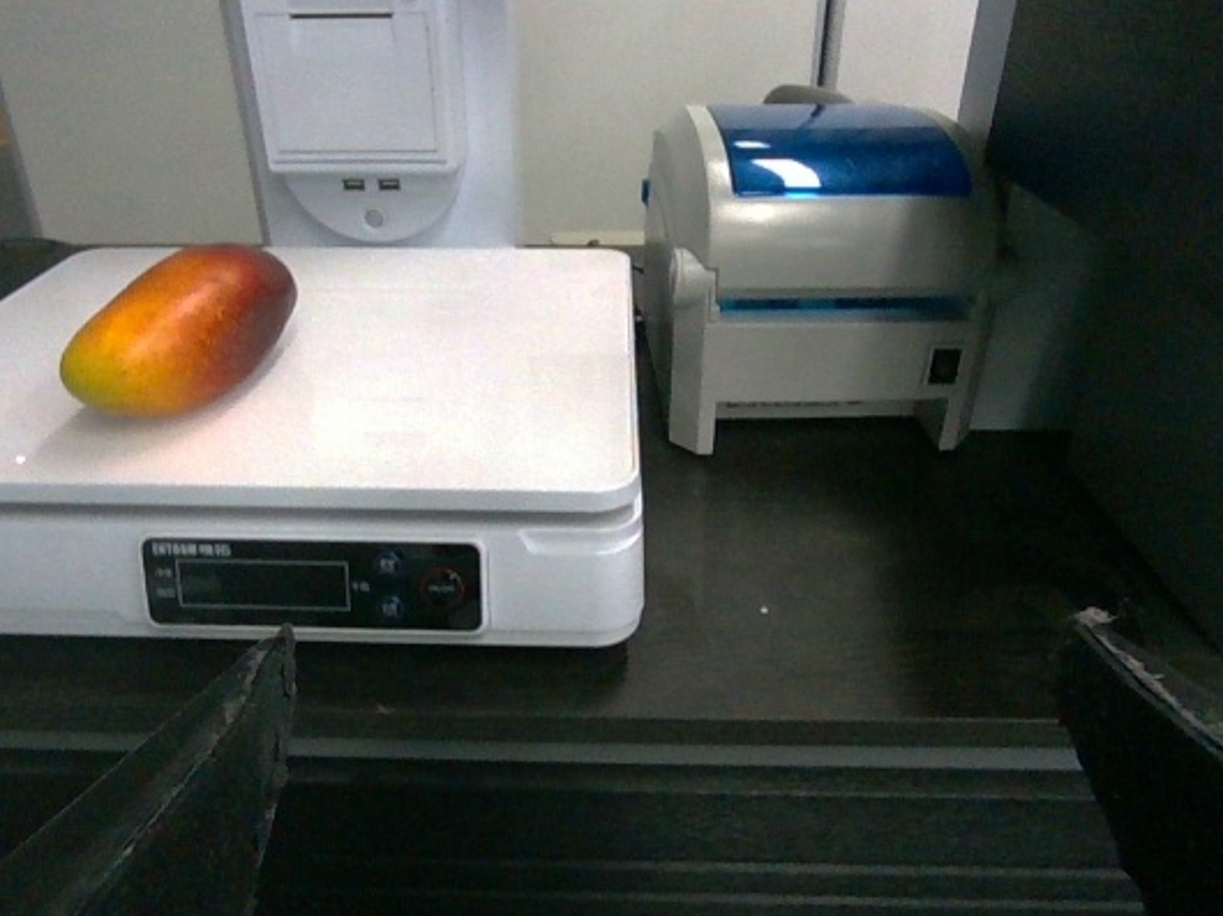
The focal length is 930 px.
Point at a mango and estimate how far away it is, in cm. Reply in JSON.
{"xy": [181, 331], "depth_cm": 37.2}
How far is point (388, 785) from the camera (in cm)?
37.9
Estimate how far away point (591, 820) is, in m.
0.391
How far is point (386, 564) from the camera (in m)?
0.356
